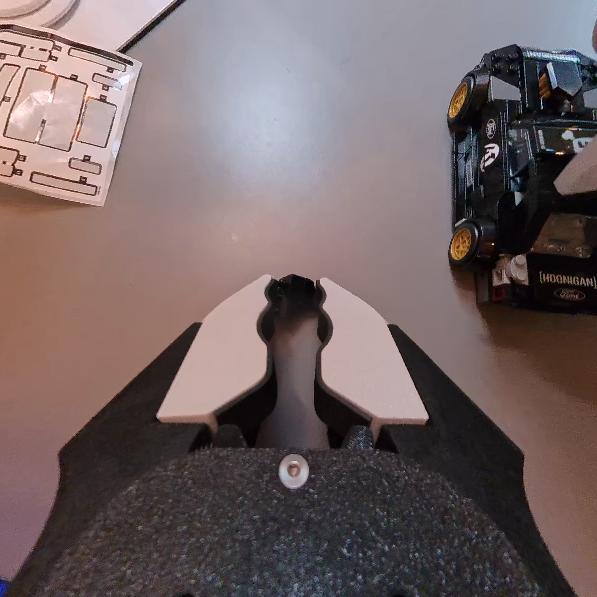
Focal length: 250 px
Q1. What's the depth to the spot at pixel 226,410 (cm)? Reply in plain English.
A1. From the viewpoint of this photo, the spot at pixel 226,410 is 6.4 centimeters away.

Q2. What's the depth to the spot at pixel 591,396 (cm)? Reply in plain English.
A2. The spot at pixel 591,396 appears at a camera distance of 14.0 centimeters.

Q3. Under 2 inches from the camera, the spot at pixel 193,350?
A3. no

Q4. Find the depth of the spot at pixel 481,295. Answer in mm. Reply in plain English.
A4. In this image, the depth of the spot at pixel 481,295 is roughly 144 millimeters.

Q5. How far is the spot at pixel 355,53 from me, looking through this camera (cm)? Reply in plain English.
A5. Measured from the camera, the spot at pixel 355,53 is 17.8 centimeters away.

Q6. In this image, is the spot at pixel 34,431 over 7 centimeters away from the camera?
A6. yes

